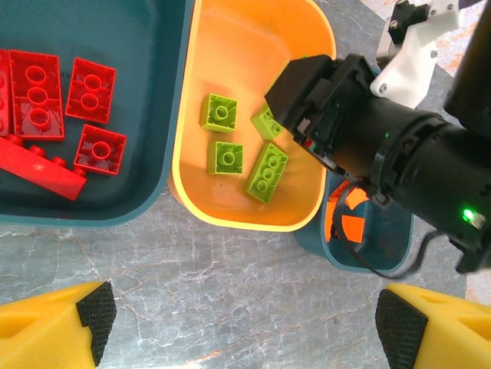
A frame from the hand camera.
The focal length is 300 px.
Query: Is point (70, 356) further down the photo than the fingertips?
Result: Yes.
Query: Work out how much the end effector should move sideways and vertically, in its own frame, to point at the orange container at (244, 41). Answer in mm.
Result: The gripper should go 3 millimetres to the left and 70 millimetres up.
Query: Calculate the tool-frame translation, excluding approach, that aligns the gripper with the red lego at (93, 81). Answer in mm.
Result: The in-plane displacement from the gripper axis to the red lego at (93, 81) amounts to 127 millimetres to the left and 41 millimetres up.
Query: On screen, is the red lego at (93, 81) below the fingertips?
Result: No.
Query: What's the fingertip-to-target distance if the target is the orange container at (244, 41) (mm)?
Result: It's 319 millimetres.
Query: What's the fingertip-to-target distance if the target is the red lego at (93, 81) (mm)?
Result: It's 232 millimetres.
